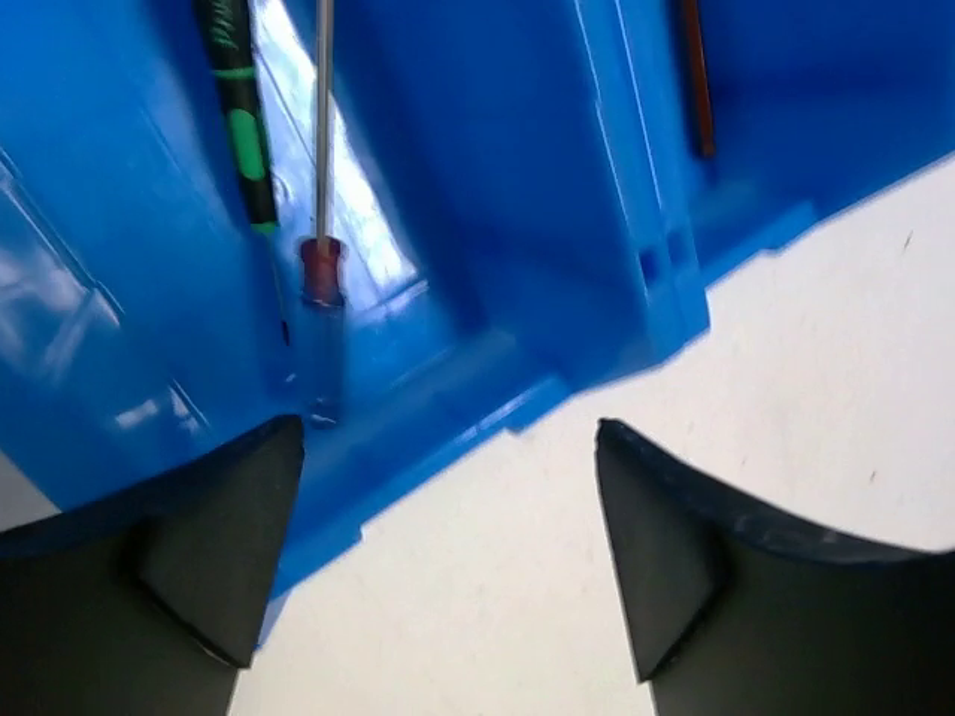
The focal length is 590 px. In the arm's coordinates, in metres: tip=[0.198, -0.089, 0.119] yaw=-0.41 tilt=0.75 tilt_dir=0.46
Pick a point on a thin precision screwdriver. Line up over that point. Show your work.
Thin precision screwdriver: pixel (321, 276)
Going straight down, the gripper lands at: (318, 328)
Error right in the image ~ 0.003 m
Error up in the image ~ 0.022 m
Image right, in the arm's axes = (cos(yaw), sin(yaw)) = (cos(-0.41), sin(-0.41)) = (0.917, -0.399)
Image up, in the arm's axes = (-sin(yaw), cos(yaw)) = (0.399, 0.917)
Move = error right * image right + error up * image up = 0.003 * (0.917, -0.399) + 0.022 * (0.399, 0.917) = (0.012, 0.019) m
New position = tip + move = (0.198, -0.089) + (0.012, 0.019) = (0.210, -0.070) m
Distance to move = sqrt(0.012**2 + 0.019**2) = 0.022 m
Lined up to begin with (within 0.02 m)? 0.022 >= 0.02, so no
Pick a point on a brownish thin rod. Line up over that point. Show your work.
Brownish thin rod: pixel (694, 82)
Going straight down, the gripper lands at: (318, 328)
Error right in the image ~ 0.192 m
Error up in the image ~ 0.101 m
Image right, in the arm's axes = (cos(yaw), sin(yaw)) = (cos(-0.41), sin(-0.41)) = (0.917, -0.399)
Image up, in the arm's axes = (-sin(yaw), cos(yaw)) = (0.399, 0.917)
Move = error right * image right + error up * image up = 0.192 * (0.917, -0.399) + 0.101 * (0.399, 0.917) = (0.216, 0.016) m
New position = tip + move = (0.198, -0.089) + (0.216, 0.016) = (0.414, -0.073) m
Distance to move = sqrt(0.216**2 + 0.016**2) = 0.217 m
Lined up to begin with (within 0.02 m)? 0.217 >= 0.02, so no
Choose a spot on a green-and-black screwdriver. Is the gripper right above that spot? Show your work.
Green-and-black screwdriver: pixel (239, 112)
Going straight down, the gripper lands at: (318, 328)
Error right in the image ~ -0.022 m
Error up in the image ~ 0.081 m
Image right, in the arm's axes = (cos(yaw), sin(yaw)) = (cos(-0.41), sin(-0.41)) = (0.917, -0.399)
Image up, in the arm's axes = (-sin(yaw), cos(yaw)) = (0.399, 0.917)
Move = error right * image right + error up * image up = -0.022 * (0.917, -0.399) + 0.081 * (0.399, 0.917) = (0.012, 0.083) m
New position = tip + move = (0.198, -0.089) + (0.012, 0.083) = (0.210, -0.006) m
Distance to move = sqrt(0.012**2 + 0.083**2) = 0.084 m
Lined up (within 0.02 m)? 0.084 >= 0.02, so no
